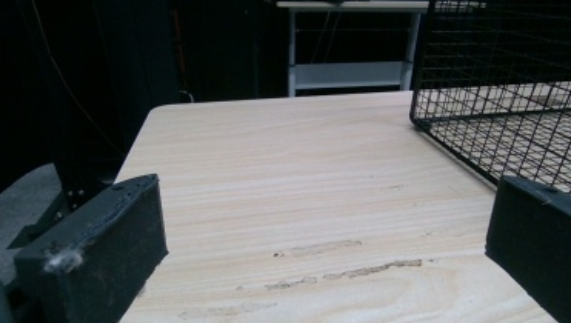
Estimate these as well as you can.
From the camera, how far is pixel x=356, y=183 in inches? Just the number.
11.0
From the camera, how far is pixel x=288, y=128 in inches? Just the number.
15.2
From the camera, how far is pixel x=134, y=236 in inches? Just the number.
2.8
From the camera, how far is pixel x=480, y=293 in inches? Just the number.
7.0
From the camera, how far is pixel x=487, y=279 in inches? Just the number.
7.4
